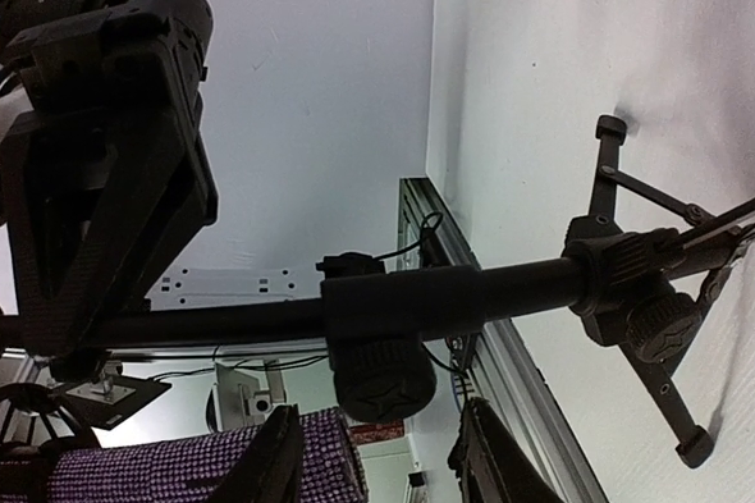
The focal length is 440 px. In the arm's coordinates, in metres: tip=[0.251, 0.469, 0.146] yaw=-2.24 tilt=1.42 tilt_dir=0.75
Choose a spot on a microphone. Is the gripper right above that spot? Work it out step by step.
Microphone: pixel (173, 469)
Going straight down, the gripper lands at: (382, 424)
Error right in the picture ≈ -0.018 m
Error up in the picture ≈ -0.037 m
Picture right, in the arm's axes = (cos(yaw), sin(yaw)) = (cos(-2.24), sin(-2.24)) = (-0.620, -0.784)
Picture up, in the arm's axes = (-sin(yaw), cos(yaw)) = (0.784, -0.620)
Move = error right * picture right + error up * picture up = -0.018 * (-0.620, -0.784) + (-0.037) * (0.784, -0.620) = (-0.018, 0.037) m
New position = tip + move = (0.251, 0.469) + (-0.018, 0.037) = (0.233, 0.506) m
Length of the move = sqrt((-0.018)^2 + 0.037^2) = 0.041 m
Lined up (within 0.02 m)? 0.041 >= 0.02, so no
